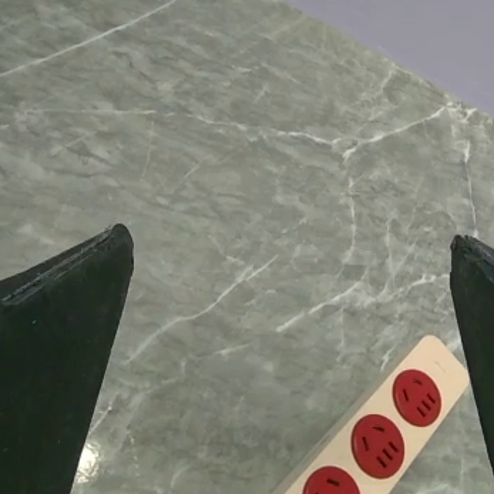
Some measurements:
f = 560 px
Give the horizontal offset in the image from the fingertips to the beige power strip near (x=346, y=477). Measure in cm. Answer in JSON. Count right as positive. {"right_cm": 2.7}
